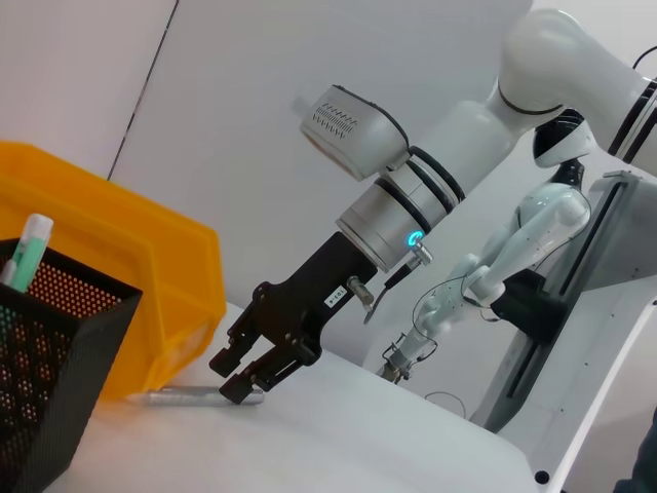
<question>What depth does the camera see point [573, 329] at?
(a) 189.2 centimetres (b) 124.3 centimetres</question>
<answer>a</answer>
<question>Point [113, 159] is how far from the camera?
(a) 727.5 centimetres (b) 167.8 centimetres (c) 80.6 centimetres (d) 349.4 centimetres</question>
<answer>c</answer>
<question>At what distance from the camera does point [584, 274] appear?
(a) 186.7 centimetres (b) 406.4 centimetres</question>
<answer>a</answer>
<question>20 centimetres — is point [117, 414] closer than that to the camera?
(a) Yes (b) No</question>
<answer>b</answer>
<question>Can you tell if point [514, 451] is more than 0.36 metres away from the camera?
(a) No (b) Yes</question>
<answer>b</answer>
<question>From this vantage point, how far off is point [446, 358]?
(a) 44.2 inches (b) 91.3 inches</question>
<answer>b</answer>
